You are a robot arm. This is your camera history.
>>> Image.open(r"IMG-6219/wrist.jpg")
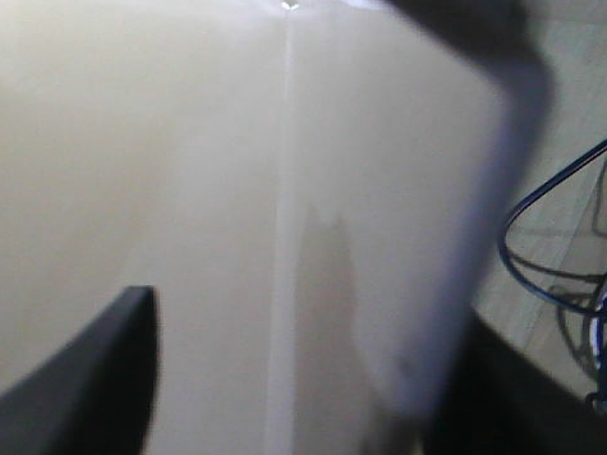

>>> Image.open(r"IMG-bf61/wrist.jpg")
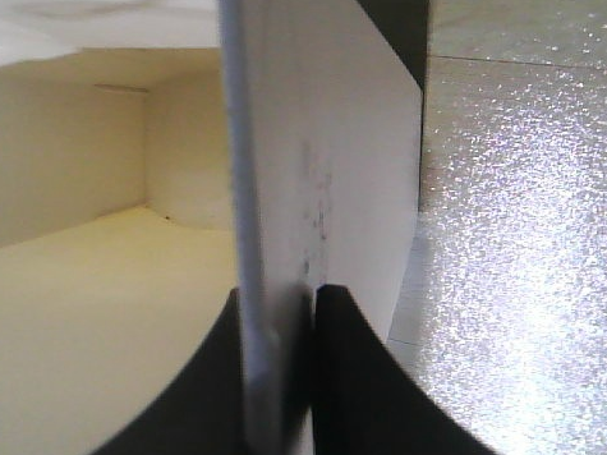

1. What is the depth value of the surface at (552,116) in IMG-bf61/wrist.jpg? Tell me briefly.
0.512 m, roughly.
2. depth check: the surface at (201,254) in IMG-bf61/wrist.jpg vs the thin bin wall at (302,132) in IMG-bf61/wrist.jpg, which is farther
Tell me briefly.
Farther: the surface at (201,254) in IMG-bf61/wrist.jpg
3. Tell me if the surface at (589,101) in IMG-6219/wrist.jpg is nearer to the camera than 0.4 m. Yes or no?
no
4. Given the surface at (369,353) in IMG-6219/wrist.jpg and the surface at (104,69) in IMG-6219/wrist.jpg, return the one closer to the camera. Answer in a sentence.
The surface at (369,353) in IMG-6219/wrist.jpg is nearer the lens.
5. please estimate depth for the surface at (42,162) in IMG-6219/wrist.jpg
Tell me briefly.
Looks like 0.311 m.
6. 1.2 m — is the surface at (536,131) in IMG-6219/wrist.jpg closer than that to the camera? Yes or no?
yes
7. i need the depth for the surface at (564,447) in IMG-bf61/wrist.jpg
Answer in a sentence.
The depth is 0.553 m.
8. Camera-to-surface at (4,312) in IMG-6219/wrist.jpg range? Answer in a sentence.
I'd estimate 0.249 m.
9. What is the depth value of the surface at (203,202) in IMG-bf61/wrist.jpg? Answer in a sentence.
It's 0.567 m away.
